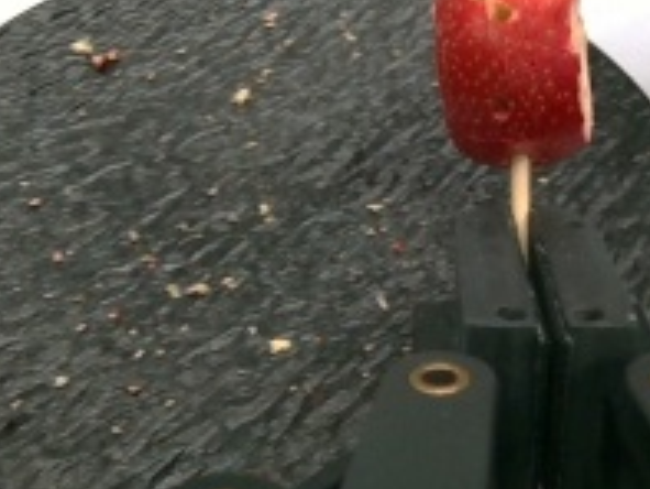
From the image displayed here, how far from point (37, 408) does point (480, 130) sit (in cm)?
10.7

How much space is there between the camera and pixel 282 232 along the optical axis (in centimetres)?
19.3

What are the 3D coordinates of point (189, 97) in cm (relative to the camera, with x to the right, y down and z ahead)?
(-3.9, -4.4, 22.2)

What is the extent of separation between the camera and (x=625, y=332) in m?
0.074

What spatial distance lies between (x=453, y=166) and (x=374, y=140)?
0.025 meters

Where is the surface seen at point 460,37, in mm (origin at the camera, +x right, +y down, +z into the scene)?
(18, -27, 91)

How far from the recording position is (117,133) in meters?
0.210

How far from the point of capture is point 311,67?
23.3 cm

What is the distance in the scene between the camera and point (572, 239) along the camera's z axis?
0.304 ft

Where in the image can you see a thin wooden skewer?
[516,183]

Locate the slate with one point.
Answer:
(176,226)

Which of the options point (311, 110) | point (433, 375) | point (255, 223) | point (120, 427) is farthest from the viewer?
point (311, 110)

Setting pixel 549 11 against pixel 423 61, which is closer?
pixel 549 11

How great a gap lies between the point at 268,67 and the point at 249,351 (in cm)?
10.3

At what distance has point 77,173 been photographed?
0.653 feet

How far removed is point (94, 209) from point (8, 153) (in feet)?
0.090

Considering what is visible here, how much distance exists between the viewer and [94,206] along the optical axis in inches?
7.61

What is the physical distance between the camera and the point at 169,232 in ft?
0.626

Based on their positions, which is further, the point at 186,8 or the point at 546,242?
the point at 186,8
